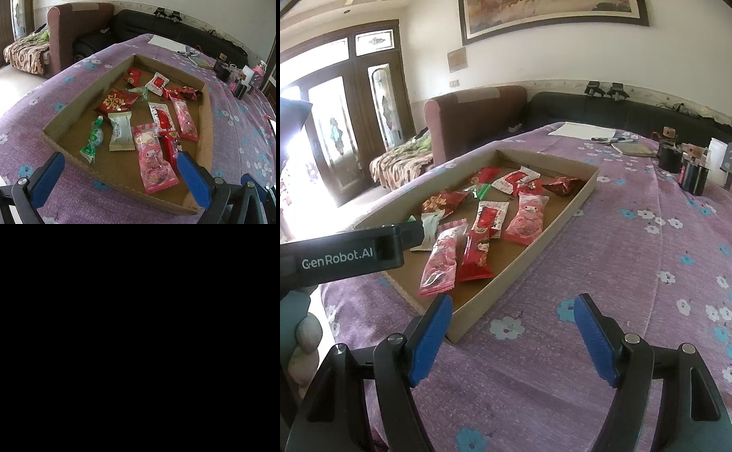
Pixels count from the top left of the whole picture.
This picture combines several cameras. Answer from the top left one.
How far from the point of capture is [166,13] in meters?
1.310

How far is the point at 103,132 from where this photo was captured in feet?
0.611

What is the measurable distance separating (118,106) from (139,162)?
0.091 m

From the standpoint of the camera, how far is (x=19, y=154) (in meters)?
0.118

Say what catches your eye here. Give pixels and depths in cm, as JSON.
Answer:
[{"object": "cardboard tray", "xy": [62, 119], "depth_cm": 15.6}]

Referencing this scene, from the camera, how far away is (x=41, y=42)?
131.7cm

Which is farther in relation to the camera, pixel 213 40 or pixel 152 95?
pixel 213 40

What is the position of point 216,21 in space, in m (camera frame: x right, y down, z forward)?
(1.056, -1.128, 1.183)

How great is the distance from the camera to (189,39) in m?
1.295

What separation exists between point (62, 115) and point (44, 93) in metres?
0.102

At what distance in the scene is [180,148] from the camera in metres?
0.174

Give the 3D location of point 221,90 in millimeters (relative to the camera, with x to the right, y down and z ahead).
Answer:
(281, -71, 380)

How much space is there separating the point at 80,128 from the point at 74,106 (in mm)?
34

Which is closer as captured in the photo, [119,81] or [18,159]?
[18,159]

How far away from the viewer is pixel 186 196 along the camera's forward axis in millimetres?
143

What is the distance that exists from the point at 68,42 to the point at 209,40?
156.6 centimetres

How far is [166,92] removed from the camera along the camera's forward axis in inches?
10.58

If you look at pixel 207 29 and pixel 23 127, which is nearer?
pixel 23 127
